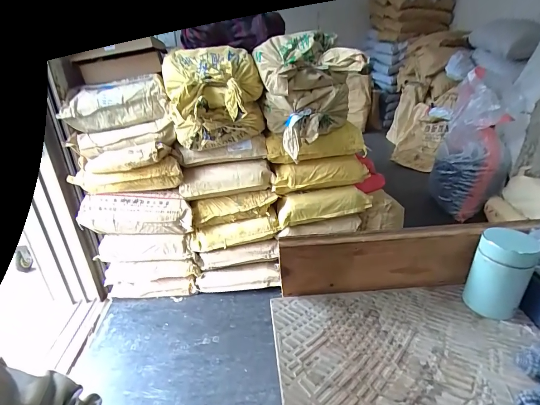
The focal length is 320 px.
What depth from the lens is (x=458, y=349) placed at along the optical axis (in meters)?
0.39

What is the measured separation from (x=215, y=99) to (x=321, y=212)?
2.121 feet

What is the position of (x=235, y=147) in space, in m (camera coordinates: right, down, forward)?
(-0.143, -0.230, 1.318)

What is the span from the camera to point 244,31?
1214mm

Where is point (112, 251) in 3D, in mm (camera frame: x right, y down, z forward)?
(-702, 217, 1405)

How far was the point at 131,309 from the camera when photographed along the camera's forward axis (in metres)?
1.47

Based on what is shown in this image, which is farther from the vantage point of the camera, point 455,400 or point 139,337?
point 139,337

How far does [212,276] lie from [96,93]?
0.91 metres

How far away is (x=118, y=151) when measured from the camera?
4.007ft

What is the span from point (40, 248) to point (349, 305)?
1471 millimetres

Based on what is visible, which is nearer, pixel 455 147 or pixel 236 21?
pixel 236 21

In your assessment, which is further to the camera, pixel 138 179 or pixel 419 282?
pixel 138 179

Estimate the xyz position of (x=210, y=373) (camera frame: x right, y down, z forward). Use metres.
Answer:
(-0.222, 0.640, 1.184)

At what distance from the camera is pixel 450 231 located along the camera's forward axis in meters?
0.46

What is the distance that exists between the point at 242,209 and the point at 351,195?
1.638 ft

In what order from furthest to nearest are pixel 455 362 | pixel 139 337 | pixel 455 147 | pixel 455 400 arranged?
pixel 455 147 > pixel 139 337 > pixel 455 362 > pixel 455 400

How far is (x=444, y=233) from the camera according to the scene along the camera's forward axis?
1.497 ft

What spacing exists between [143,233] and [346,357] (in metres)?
1.20

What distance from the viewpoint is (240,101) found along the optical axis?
3.818ft

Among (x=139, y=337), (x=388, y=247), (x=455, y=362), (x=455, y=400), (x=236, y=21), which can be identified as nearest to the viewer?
(x=455, y=400)

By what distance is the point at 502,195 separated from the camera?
1.91m

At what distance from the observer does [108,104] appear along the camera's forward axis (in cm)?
118.5
